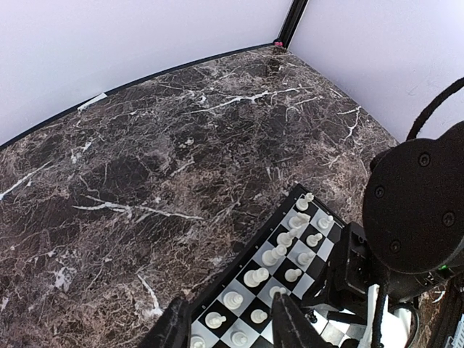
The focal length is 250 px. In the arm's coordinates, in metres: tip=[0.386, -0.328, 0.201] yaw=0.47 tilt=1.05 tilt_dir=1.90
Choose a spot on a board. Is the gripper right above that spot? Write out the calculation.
Board: at (257, 299)
Going straight down, the gripper lands at: (191, 320)
Offset right in the image ≈ 0.069 m
Offset up in the image ≈ 0.024 m
Image right, in the arm's axes = (cos(yaw), sin(yaw)) = (cos(0.47), sin(0.47)) = (0.892, 0.453)
Image up, in the arm's axes = (-sin(yaw), cos(yaw)) = (-0.453, 0.892)
Move = offset right × image right + offset up × image up = 0.069 × (0.892, 0.453) + 0.024 × (-0.453, 0.892) = (0.051, 0.053) m
New position = tip + move = (0.386, -0.328) + (0.051, 0.053) = (0.437, -0.275) m
Length of the move = √(0.051² + 0.053²) = 0.074 m
Lined up (within 0.02 m)? 0.074 ≥ 0.02, so no
